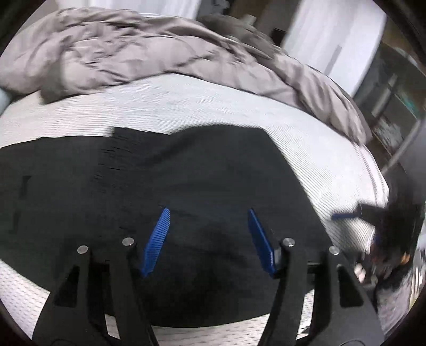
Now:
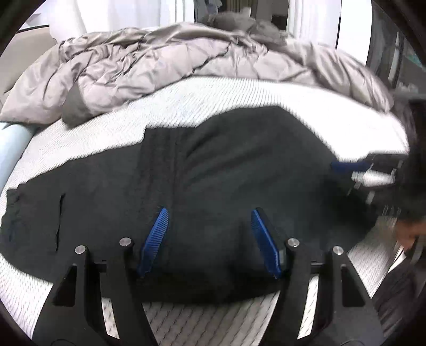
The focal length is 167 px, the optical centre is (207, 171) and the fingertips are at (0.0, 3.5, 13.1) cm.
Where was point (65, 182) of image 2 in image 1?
[27, 161]
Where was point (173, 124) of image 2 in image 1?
[145, 126]
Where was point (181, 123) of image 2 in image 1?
[152, 124]
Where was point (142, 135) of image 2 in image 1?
[111, 130]
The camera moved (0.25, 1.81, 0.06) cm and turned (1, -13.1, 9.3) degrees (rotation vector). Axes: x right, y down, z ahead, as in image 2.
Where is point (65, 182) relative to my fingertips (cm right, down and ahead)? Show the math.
In image 1: (27, 161)
Lens distortion: too large to triangulate
Estimated depth ~ 21.3 cm
Right of the camera ~ -25.0 cm
Down from the camera ~ 1.9 cm
From the fingertips = (right, down, depth) - fingertips = (-25.0, 1.9, 21.3) - (0.0, 3.5, 13.1) = (-25.0, -1.6, 8.2) cm
Between the fingers? no
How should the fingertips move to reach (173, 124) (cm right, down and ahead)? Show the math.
In image 1: (145, 126)
Lens distortion: too large to triangulate
Estimated depth ~ 34.0 cm
Right of the camera ~ -7.1 cm
Down from the camera ~ -9.9 cm
From the fingertips = (right, down, depth) - fingertips = (-7.1, -9.9, 34.0) - (0.0, 3.5, 13.1) = (-7.1, -13.4, 20.9) cm
Between the fingers? no
